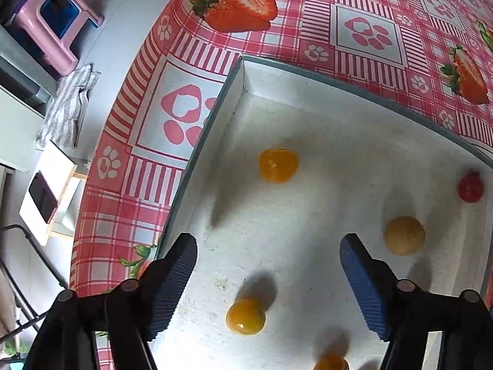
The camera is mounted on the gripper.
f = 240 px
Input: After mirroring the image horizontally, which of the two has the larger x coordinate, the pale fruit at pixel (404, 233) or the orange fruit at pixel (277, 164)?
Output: the orange fruit
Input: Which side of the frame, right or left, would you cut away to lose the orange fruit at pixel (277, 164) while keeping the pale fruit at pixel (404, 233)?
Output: left
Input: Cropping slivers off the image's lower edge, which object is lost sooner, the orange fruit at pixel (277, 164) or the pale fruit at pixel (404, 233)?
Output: the pale fruit
